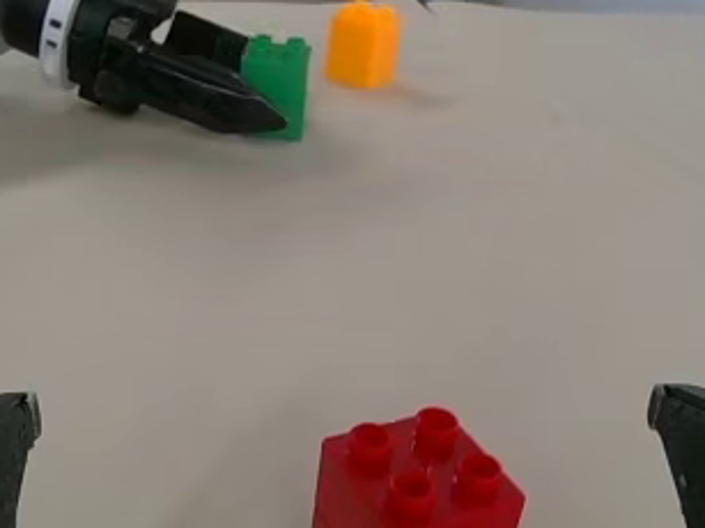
**Question:** Let me know whether the point at (8, 86) is farther from the camera than 710 millimeters.
**Answer:** nope

**Question:** What distance separates the point at (14, 363) from the camera?
**Answer:** roughly 269 millimeters

**Question:** how far past the point at (304, 515) is the point at (171, 5), depth-wise
**Answer:** roughly 216 millimeters

**Question:** The point at (70, 152) and the point at (327, 58): which of them is farther from the lens?
**Answer:** the point at (327, 58)

**Question:** What's the depth of the point at (269, 517) in this frame?
**Answer:** roughly 222 millimeters

**Question:** how far is it the point at (269, 517) to the point at (171, 5)
**Answer:** roughly 293 millimeters

